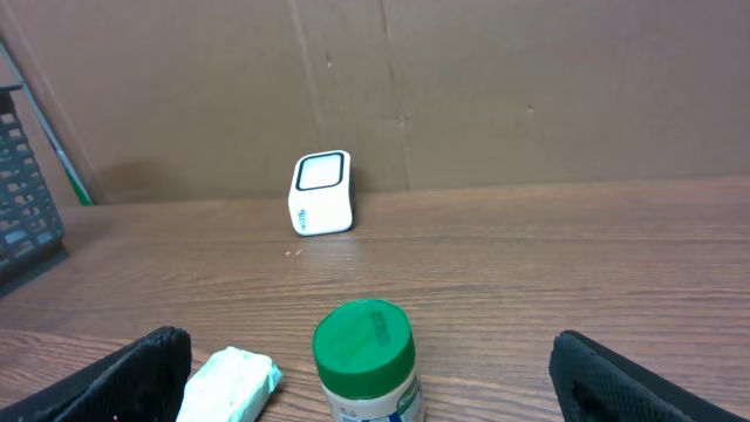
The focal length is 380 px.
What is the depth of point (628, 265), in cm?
38.0
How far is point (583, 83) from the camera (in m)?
0.51
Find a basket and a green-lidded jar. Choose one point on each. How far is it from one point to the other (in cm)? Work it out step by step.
Basket: pixel (32, 232), depth ≈ 58.7 cm
Green-lidded jar: pixel (363, 339), depth ≈ 24.1 cm
Difference in the image plane ≈ 52.7 cm
Depth difference = 58.7 − 24.1 = 34.6 cm
Distance = √(difference in the image plane² + depth difference²) = √(52.7² + 34.6²) = 63.0 cm
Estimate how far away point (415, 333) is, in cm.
34.9
